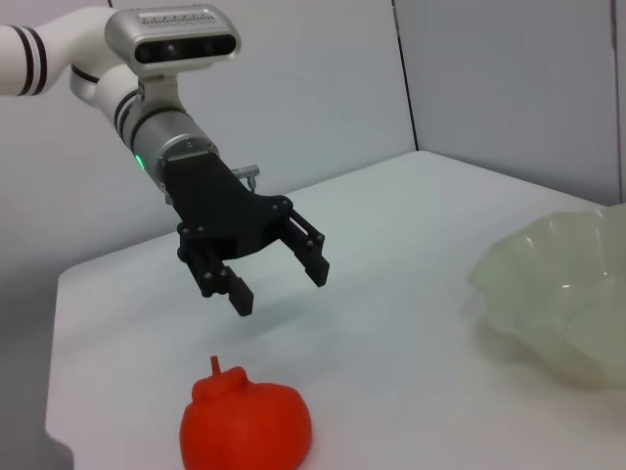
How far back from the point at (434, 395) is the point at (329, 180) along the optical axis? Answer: 521 millimeters
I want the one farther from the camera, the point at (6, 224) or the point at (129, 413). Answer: the point at (6, 224)
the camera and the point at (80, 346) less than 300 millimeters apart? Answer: no
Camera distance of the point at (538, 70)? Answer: 700 millimeters
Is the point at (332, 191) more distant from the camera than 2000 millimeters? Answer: no
